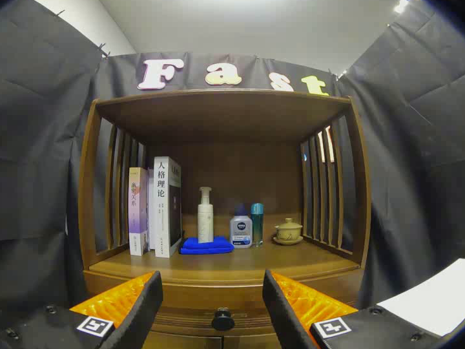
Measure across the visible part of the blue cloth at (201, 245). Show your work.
Physical span ≈ 12.5 cm
Edge pixels: (181, 246), (231, 244)
Span in pixels = √((231 - 181)² + (246 - 244)²) = 50 px
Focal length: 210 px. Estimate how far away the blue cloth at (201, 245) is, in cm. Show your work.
Depth = focal length · physical span / span in pixels = 210 · 12.5 / 50 = 52.5 cm
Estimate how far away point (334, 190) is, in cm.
46.6
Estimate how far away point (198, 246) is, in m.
0.500
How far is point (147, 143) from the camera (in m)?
0.668
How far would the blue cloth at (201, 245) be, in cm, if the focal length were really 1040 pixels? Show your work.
Depth = focal length · physical span / span in pixels = 1040 · 12.5 / 50 = 260.0 cm
